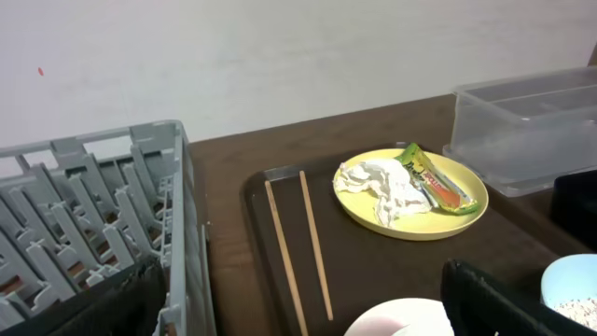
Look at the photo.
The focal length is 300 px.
Please estimate the fingertips' distance from the pale blue bowl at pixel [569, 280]. Report lengths in cm. Around 25.9 cm to the pale blue bowl.
Give me the side offset to the plate at pixel [434, 225], measured from the fingertips. Report lengths in cm. That's 15.1 cm to the right.
i need the depth for the plate at pixel [434, 225]
Report lengths in cm. 34.0 cm or so.
